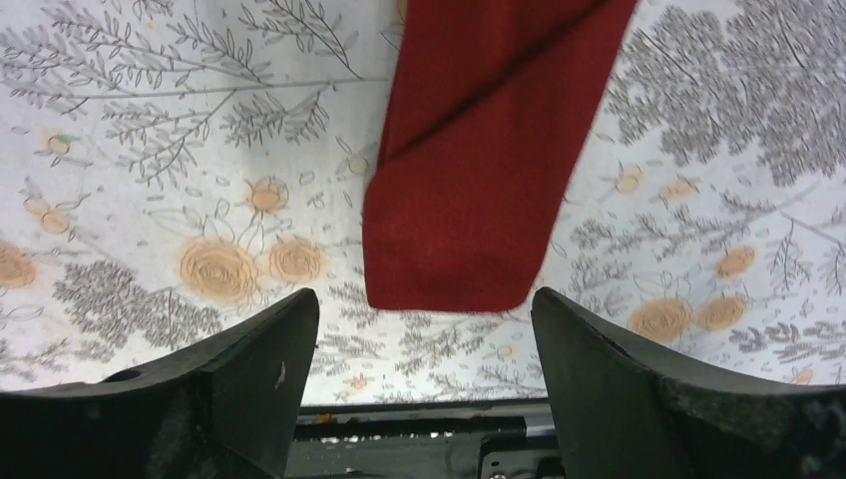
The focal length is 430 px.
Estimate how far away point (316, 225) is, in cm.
21.8
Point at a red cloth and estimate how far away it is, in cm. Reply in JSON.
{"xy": [503, 69], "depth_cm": 17.8}
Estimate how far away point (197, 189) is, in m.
0.204
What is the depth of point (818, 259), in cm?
25.1
